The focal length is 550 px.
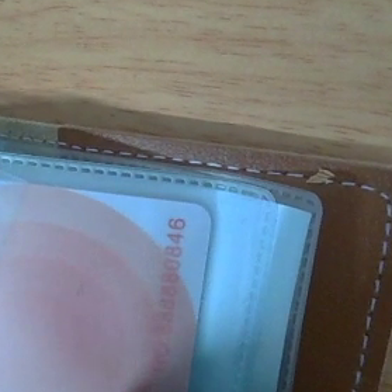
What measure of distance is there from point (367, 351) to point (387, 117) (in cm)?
3.5

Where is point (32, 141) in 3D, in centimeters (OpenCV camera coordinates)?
(-2.9, -1.0, 9.7)

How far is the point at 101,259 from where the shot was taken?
8.7 centimetres

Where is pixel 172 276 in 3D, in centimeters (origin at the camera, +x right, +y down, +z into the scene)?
(-0.4, 1.2, 8.5)

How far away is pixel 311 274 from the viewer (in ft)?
0.278

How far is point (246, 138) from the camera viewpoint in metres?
0.090

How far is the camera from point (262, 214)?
0.083m

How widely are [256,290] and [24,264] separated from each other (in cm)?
3.8

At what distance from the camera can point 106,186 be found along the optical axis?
0.087 meters

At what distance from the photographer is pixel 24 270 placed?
89mm

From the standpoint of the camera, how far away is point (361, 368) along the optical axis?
8.6 centimetres

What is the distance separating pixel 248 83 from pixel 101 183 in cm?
2.8

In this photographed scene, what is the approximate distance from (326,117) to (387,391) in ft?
0.143

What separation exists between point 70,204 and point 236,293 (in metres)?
0.030

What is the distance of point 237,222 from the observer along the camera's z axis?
8.3cm

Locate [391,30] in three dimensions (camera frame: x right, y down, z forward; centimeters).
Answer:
(2.7, -2.3, 8.1)

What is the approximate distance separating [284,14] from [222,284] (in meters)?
0.042

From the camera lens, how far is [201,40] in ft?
0.298
